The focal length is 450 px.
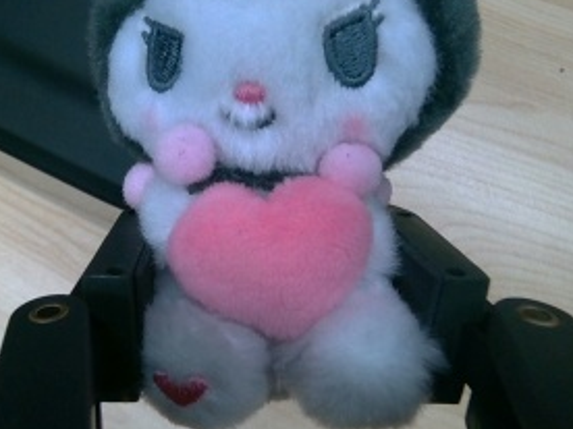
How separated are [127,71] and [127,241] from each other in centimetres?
3.2

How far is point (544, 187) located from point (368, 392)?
20.1cm

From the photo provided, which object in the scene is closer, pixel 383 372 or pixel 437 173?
pixel 383 372

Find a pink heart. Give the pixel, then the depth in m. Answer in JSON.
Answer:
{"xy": [268, 258], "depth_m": 0.072}

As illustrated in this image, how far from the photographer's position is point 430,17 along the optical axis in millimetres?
77

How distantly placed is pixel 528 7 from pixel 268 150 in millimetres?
231

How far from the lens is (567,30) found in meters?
0.245

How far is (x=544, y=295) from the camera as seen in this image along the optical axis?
0.228 meters

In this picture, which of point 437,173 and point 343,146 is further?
point 437,173

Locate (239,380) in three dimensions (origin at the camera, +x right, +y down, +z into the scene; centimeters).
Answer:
(-0.8, 2.8, 7.4)

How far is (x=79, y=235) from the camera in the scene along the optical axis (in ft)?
0.741

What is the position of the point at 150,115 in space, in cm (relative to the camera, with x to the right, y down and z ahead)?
(-2.3, -1.7, 7.5)

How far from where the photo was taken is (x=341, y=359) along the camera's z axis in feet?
0.238

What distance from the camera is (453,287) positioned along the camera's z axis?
78 mm

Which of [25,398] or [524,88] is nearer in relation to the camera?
[25,398]

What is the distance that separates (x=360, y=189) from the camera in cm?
7.9

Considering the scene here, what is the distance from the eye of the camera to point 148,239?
0.281ft

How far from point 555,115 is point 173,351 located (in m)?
0.234
